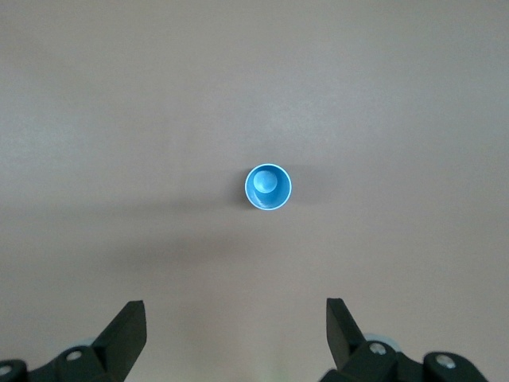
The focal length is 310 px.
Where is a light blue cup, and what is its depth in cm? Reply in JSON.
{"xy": [267, 182], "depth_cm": 61.7}
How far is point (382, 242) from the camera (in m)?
0.64
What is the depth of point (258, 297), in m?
0.66
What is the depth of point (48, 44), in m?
0.58
